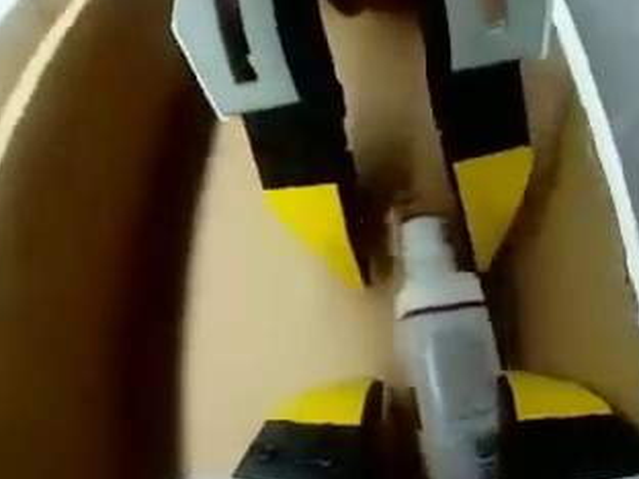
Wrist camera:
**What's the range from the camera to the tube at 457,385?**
That's 104 mm.

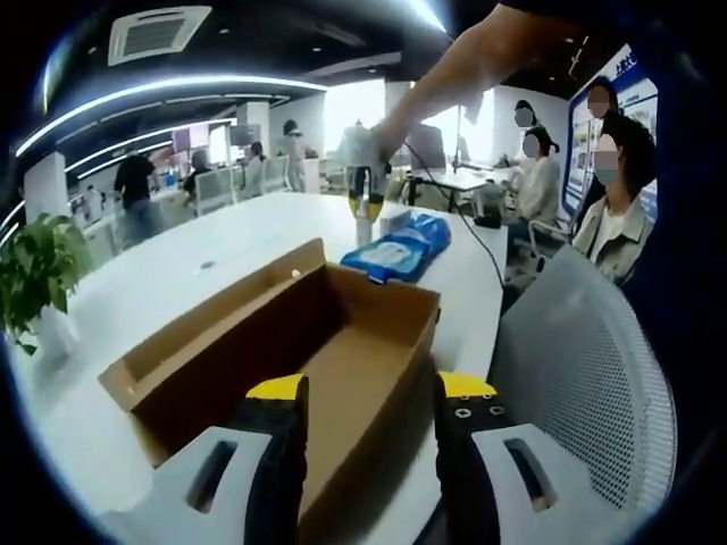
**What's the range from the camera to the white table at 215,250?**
That's 557 mm.

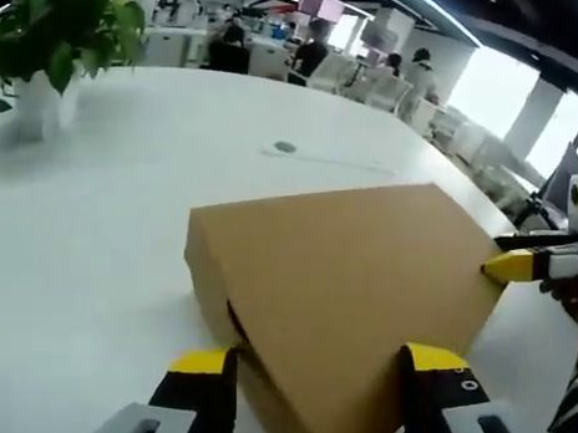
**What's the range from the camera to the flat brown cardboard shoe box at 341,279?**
That's 133 mm.

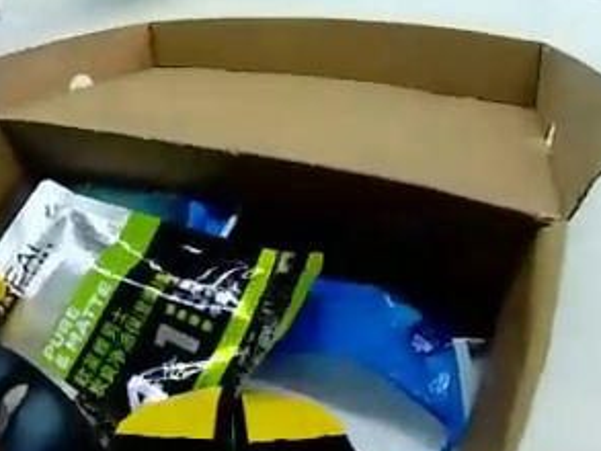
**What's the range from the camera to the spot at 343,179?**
That's 131 mm.

